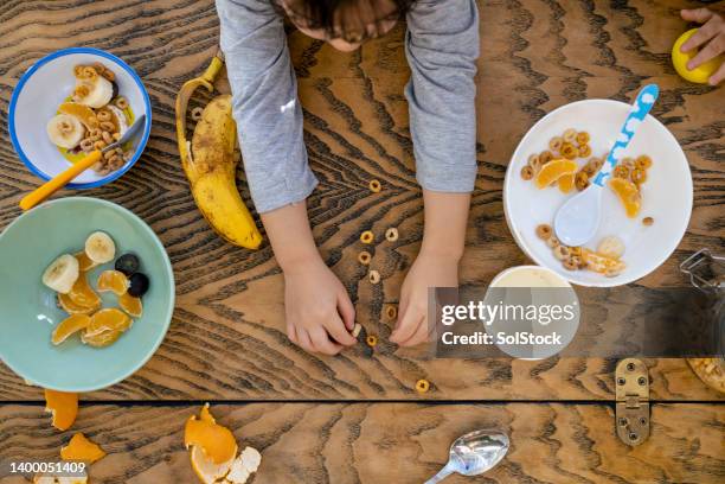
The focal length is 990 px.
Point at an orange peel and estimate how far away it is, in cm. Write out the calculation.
Location: (210, 438)
Endpoints: (187, 420), (233, 457)
Span in the image = √((233 - 187)² + (457 - 420)²) = 59 px
Actual span ≈ 5.0 cm
Distance from the camera = focal length · actual span / span in the image = 990 · 5.0 / 59 = 83.9 cm
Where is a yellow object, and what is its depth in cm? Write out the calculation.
Location: (216, 163)
Endpoints: (197, 77), (232, 243)
Span in the image = √((232 - 197)² + (243 - 77)²) = 170 px
Actual span ≈ 14.4 cm
Distance from the camera = focal length · actual span / span in the image = 990 · 14.4 / 170 = 83.9 cm
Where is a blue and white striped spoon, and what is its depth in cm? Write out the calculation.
Location: (590, 198)
Endpoints: (564, 243), (654, 84)
Span in the image = √((654 - 564)² + (243 - 84)²) = 183 px
Actual span ≈ 15.4 cm
Distance from the camera = focal length · actual span / span in the image = 990 · 15.4 / 183 = 83.3 cm
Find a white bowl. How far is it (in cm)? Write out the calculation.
Location: (615, 221)
Endpoints: (506, 173), (691, 211)
Span in the image = √((691 - 506)² + (211 - 173)²) = 189 px
Actual span ≈ 16.0 cm
Distance from the camera = focal length · actual span / span in the image = 990 · 16.0 / 189 = 83.8 cm
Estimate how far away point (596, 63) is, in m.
0.862
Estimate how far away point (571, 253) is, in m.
0.834
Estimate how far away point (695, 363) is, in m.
0.846
